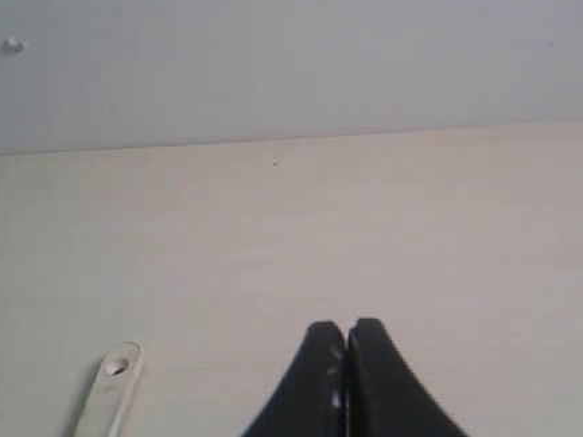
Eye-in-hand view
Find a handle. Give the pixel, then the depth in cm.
(97, 428), 39.6 centimeters
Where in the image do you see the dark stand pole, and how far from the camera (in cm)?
I can't find the dark stand pole in this picture.
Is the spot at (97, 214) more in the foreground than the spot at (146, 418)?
Nope.
